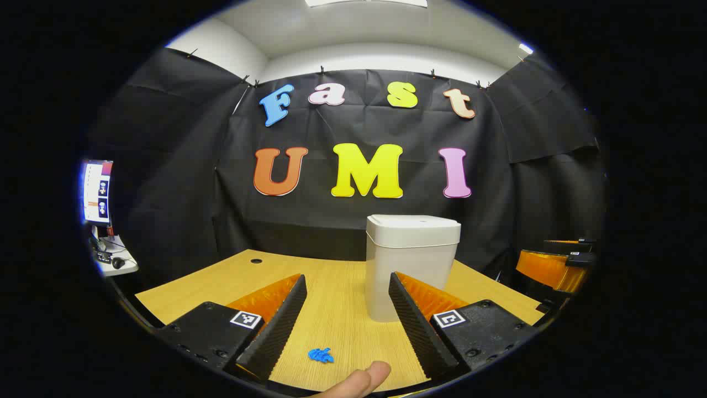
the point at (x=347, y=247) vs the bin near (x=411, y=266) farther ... The point at (x=347, y=247)
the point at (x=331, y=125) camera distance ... 82.1 centimeters
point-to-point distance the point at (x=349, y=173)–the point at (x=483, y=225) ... 76.5 centimeters
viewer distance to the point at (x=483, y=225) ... 73.7 centimeters
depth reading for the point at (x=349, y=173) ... 80.7 centimeters
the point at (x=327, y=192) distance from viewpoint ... 79.6 centimeters
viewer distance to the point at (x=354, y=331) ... 28.4 centimeters
